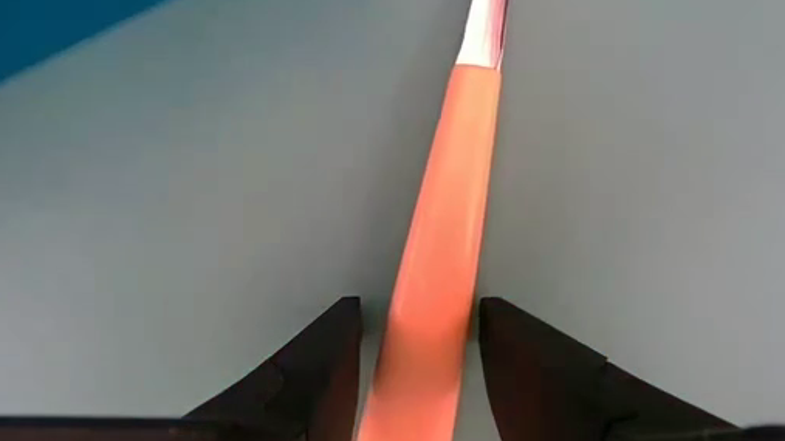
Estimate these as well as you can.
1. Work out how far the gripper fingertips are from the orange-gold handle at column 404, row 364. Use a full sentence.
The Euclidean distance from the gripper fingertips to the orange-gold handle at column 404, row 364 is 14 mm.
